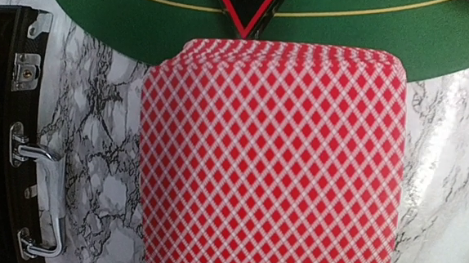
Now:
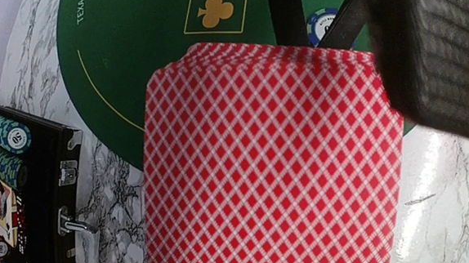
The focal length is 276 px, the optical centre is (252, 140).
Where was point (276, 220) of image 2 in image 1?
moved
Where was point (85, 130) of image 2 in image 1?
[56, 11]
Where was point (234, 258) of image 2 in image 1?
moved
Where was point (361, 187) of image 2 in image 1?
moved
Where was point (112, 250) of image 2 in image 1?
[82, 186]
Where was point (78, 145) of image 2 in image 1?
[45, 34]
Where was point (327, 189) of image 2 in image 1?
moved
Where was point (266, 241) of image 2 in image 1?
moved
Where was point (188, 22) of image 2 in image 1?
out of view
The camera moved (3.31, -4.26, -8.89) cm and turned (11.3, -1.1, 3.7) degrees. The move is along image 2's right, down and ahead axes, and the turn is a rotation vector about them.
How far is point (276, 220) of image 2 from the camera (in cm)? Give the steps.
Same point in image 1: it moved, so can't triangulate
Depth ≈ 5.9 cm
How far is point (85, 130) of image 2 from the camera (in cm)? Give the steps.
Same point in image 1: (56, 11)
Lens distortion: too large to triangulate
Depth ≈ 26.1 cm
